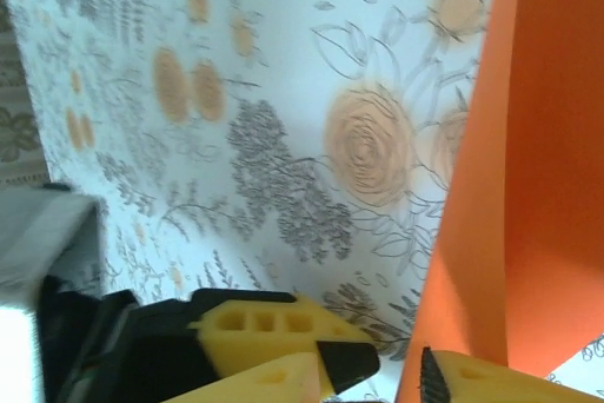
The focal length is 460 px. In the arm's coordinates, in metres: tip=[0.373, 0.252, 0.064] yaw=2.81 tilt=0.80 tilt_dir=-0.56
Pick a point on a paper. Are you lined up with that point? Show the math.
Paper: pixel (576, 173)
Where the gripper would land if it went straight down: (487, 295)
Error right in the image ≈ 0.018 m
Error up in the image ≈ 0.036 m
Image right, in the arm's axes = (cos(yaw), sin(yaw)) = (cos(2.81), sin(2.81)) = (-0.946, 0.326)
Image up, in the arm's axes = (-sin(yaw), cos(yaw)) = (-0.326, -0.946)
Move = error right × image right + error up × image up = 0.018 × (-0.946, 0.326) + 0.036 × (-0.326, -0.946) = (-0.029, -0.028) m
Target = tip + move = (0.373, 0.252) + (-0.029, -0.028) = (0.344, 0.224) m
Length of the move = √((-0.029)² + (-0.028)²) = 0.040 m
Lined up (within 0.02 m)? 0.040 ≥ 0.02, so no
